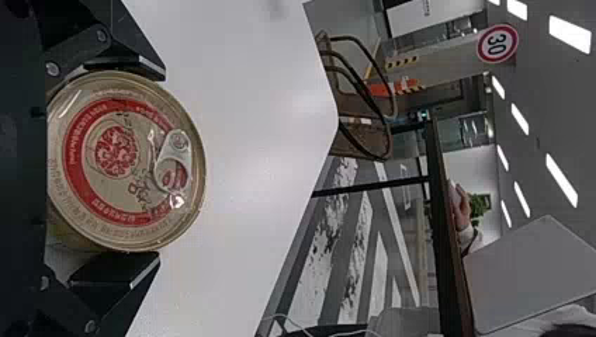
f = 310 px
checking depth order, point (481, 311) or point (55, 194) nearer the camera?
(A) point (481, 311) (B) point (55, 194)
B
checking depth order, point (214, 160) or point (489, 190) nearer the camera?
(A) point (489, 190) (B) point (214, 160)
B
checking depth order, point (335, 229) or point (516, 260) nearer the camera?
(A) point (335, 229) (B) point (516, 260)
B
